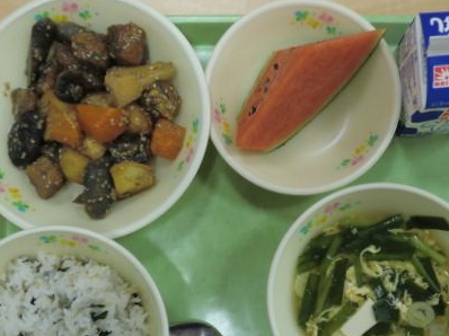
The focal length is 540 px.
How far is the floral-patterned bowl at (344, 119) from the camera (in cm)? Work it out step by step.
Endpoints: (302, 0), (302, 196)
Real size ≈ 13.1 cm
Size in the image = 196 - 0 = 196 px
Depth = focal length · real size / size in the image = 540 · 13.1 / 196 = 36.1 cm
